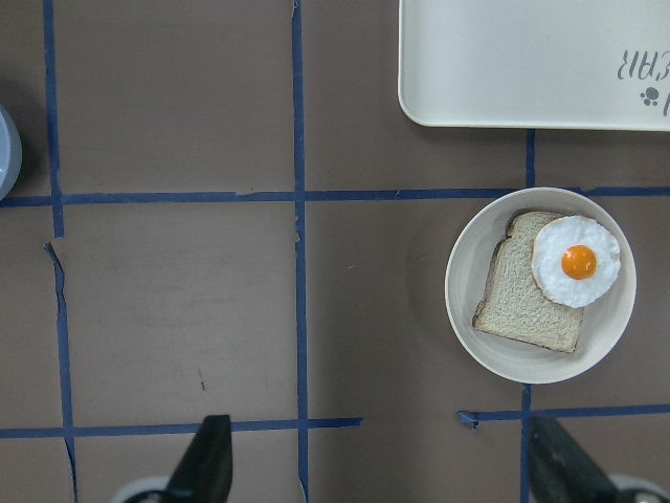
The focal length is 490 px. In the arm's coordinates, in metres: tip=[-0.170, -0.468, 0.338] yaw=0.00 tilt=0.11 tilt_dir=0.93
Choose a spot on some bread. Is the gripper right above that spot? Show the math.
Bread: pixel (515, 311)
Spot straight below the gripper: (331, 301)
Gap right in the picture ≈ 0.185 m
Gap up in the picture ≈ -0.013 m
Picture right, in the arm's axes = (cos(yaw), sin(yaw)) = (cos(0.00), sin(0.00)) = (1.000, 0.000)
Picture up, in the arm's axes = (-sin(yaw), cos(yaw)) = (0.000, 1.000)
Move = gap right · picture right + gap up · picture up = 0.185 · (1.000, 0.000) + (-0.013) · (0.000, 1.000) = (0.185, -0.013) m
New position = tip + move = (-0.170, -0.468) + (0.185, -0.013) = (0.015, -0.481) m
Distance to move = √(0.185² + (-0.013)²) = 0.185 m
Lined up (within 0.02 m)? 0.185 ≥ 0.02, so no
